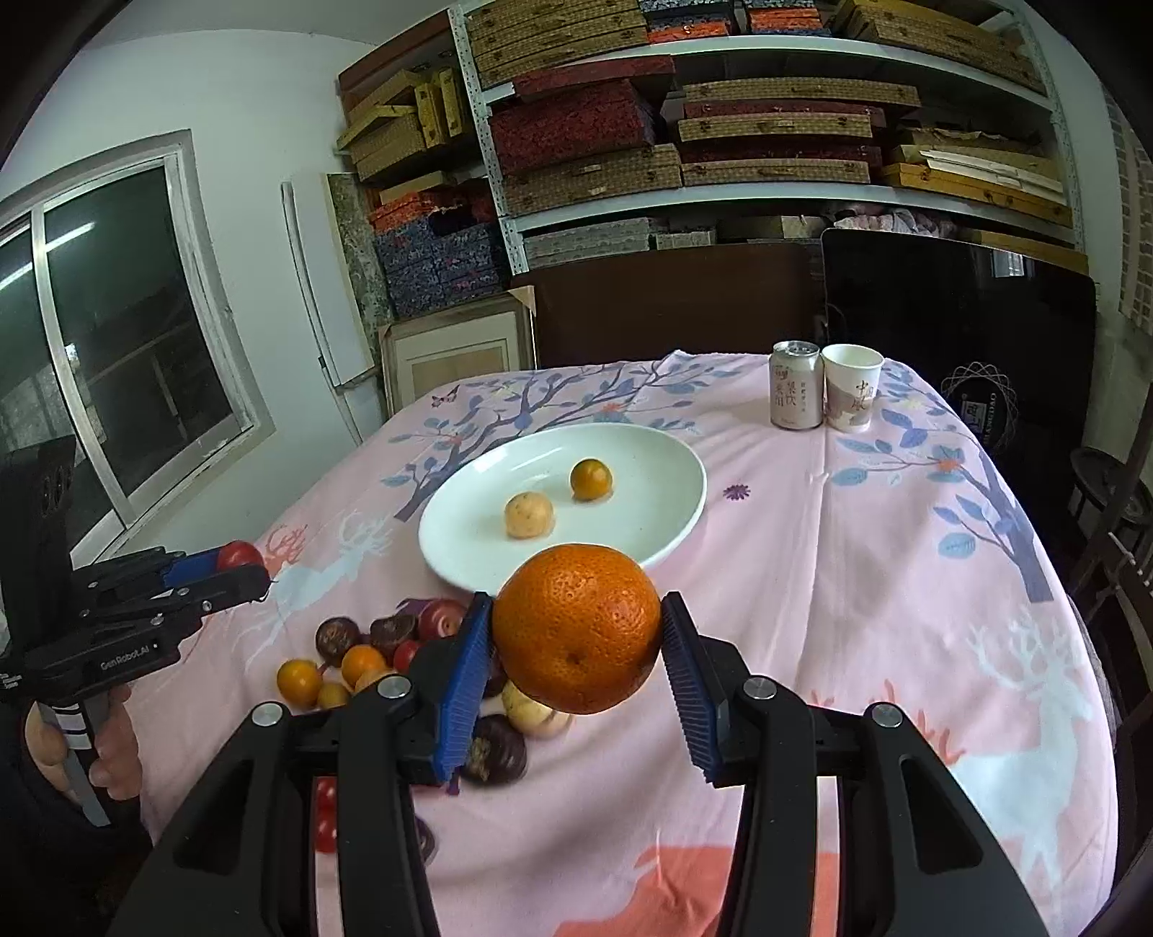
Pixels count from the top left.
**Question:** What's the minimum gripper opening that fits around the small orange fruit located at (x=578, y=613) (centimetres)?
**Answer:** roughly 4.2 centimetres

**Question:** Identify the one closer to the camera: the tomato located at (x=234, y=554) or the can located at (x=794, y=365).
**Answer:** the tomato

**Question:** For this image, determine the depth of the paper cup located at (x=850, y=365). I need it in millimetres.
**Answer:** roughly 378 millimetres

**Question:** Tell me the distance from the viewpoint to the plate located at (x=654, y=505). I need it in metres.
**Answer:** roughly 0.387 metres

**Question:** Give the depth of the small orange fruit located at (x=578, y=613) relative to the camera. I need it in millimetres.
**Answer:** roughly 102 millimetres

